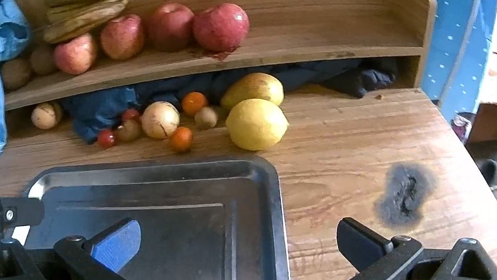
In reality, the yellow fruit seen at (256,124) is 6.2 cm wide.
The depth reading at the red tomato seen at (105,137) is 36.4 cm.
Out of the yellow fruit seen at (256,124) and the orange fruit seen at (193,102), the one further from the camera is the orange fruit.
